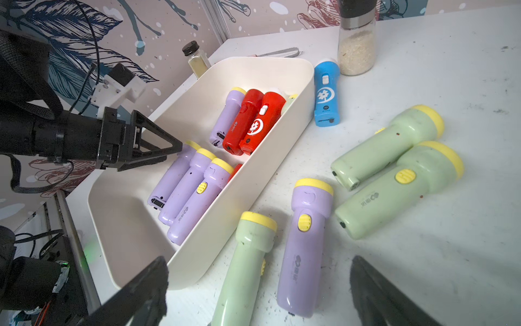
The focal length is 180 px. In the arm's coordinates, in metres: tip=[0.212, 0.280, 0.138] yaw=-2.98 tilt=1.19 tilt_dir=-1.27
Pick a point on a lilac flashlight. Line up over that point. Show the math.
Lilac flashlight: at (312, 200)
Spot straight below the gripper: (294, 290)
Offset right in the image ≈ 0.029 m
Offset up in the image ≈ 0.073 m
Image right, in the arm's axes = (cos(yaw), sin(yaw)) = (cos(-2.98), sin(-2.98)) = (-0.987, -0.161)
Image up, in the arm's axes = (-sin(yaw), cos(yaw)) = (0.161, -0.987)
Move = offset right * image right + offset up * image up = 0.029 * (-0.987, -0.161) + 0.073 * (0.161, -0.987) = (-0.017, -0.077) m
New position = tip + move = (0.212, 0.280) + (-0.017, -0.077) = (0.195, 0.203) m
Distance to move = sqrt((-0.017)^2 + (-0.077)^2) = 0.079 m
Lined up to begin with (within 0.02 m)? 0.079 >= 0.02, so no
